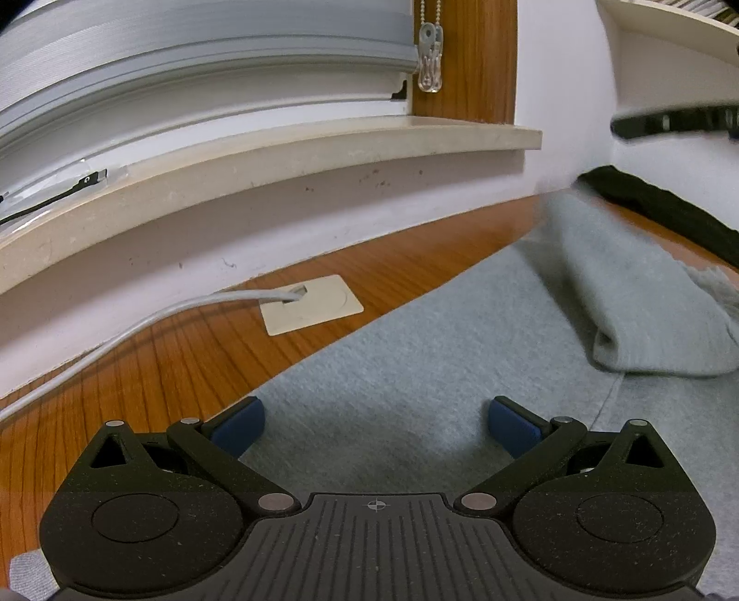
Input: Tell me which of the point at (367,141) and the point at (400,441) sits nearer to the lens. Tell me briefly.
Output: That's the point at (400,441).
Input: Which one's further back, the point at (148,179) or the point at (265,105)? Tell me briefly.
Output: My answer is the point at (265,105).
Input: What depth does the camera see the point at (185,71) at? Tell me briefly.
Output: It's about 19.5 cm away.
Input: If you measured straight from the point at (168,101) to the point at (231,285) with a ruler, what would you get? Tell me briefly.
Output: Around 18.2 cm.
